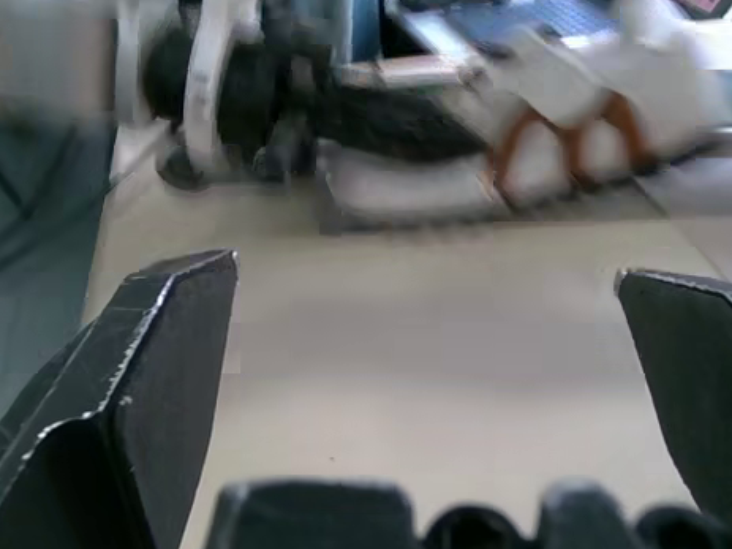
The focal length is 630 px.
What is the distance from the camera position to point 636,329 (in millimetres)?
98

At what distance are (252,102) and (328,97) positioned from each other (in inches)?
1.54

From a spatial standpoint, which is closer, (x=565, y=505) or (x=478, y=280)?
(x=565, y=505)

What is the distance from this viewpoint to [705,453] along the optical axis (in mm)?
80

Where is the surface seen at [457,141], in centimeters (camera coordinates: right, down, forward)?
(4.8, -6.9, 32.1)

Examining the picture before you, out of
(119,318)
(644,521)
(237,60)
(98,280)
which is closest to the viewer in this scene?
(644,521)

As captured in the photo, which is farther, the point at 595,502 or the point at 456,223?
the point at 456,223

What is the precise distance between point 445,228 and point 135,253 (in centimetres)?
19.5

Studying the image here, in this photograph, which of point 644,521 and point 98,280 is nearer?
point 644,521

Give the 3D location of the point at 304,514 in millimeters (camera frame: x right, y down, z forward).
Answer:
(-4, 18, 47)

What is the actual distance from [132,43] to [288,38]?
71 mm

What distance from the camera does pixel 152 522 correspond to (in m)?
0.07

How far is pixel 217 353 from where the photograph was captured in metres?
0.09

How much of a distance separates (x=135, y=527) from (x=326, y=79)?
267mm

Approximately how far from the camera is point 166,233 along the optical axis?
1.338 feet

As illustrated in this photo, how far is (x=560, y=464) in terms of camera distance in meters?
0.28

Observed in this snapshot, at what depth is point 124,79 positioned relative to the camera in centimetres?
28.9

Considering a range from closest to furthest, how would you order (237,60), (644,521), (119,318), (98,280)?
1. (644,521)
2. (119,318)
3. (237,60)
4. (98,280)

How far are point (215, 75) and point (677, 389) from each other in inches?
9.39

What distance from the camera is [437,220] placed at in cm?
40.9

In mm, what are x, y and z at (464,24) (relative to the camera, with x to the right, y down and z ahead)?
(140, -355, 870)

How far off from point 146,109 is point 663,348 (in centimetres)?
27.6

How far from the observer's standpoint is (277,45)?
29.0 cm
